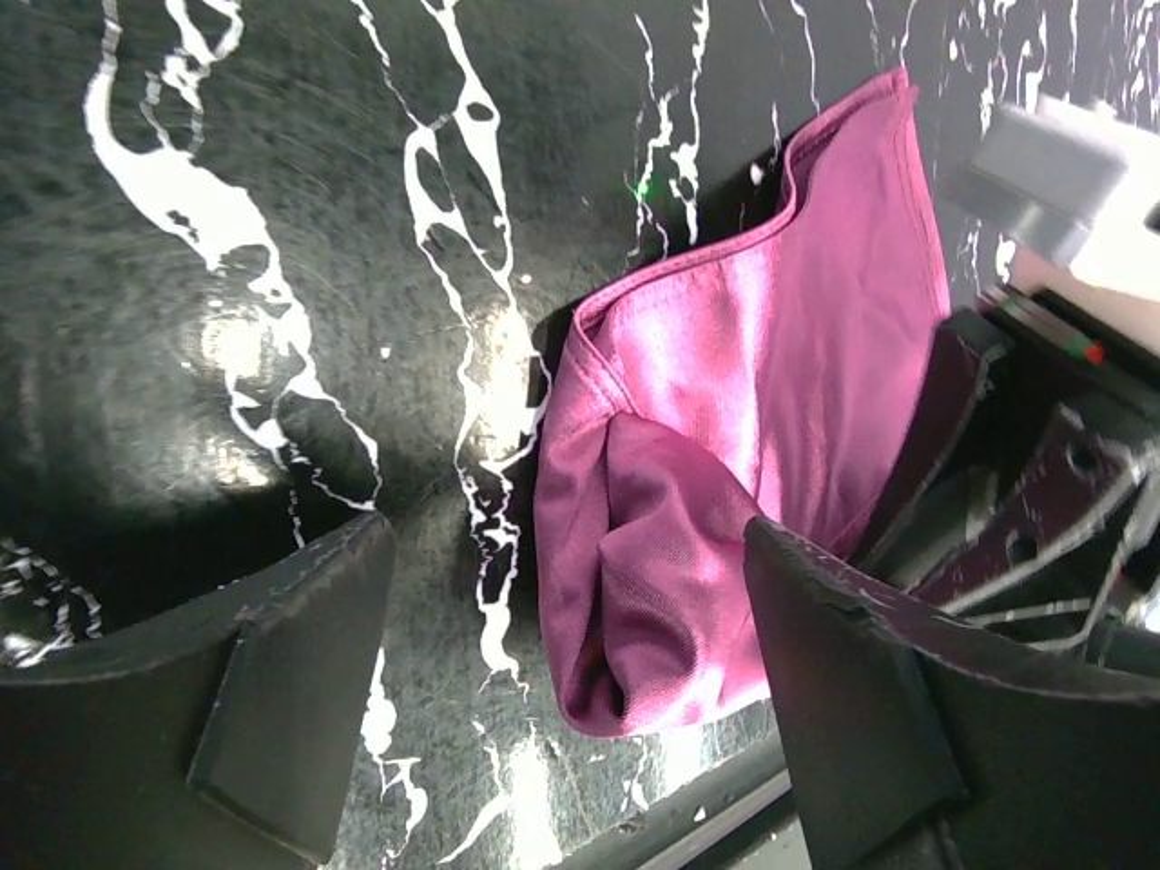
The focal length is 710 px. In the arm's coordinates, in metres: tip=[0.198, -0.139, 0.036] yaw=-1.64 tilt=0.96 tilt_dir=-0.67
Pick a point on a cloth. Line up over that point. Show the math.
Cloth: at (738, 381)
Where the gripper would land: (496, 507)
Gap right in the image ≈ 0.081 m
Gap up in the image ≈ 0.030 m
Image right, in the arm's axes = (cos(yaw), sin(yaw)) = (cos(-1.64), sin(-1.64)) = (-0.069, -0.998)
Image up, in the arm's axes = (-sin(yaw), cos(yaw)) = (0.998, -0.069)
Move = gap right × image right + gap up × image up = 0.081 × (-0.069, -0.998) + 0.030 × (0.998, -0.069) = (0.024, -0.083) m
Goal = tip + move = (0.198, -0.139) + (0.024, -0.083) = (0.222, -0.222) m
Distance to move = √(0.024² + (-0.083)²) = 0.086 m
Already lined up (within 0.02 m)? 0.086 ≥ 0.02, so no
